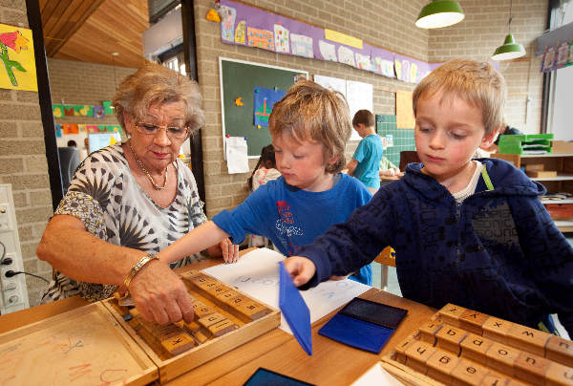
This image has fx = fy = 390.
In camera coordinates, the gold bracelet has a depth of 24.2 inches.
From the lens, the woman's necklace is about 38.7 inches away.
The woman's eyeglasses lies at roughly 36.5 inches from the camera.
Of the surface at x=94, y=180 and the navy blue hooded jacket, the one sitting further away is the surface at x=94, y=180.
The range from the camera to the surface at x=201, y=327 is 23.2 inches.
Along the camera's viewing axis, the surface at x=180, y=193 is 40.5 inches out.
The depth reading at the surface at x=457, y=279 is 27.0 inches.
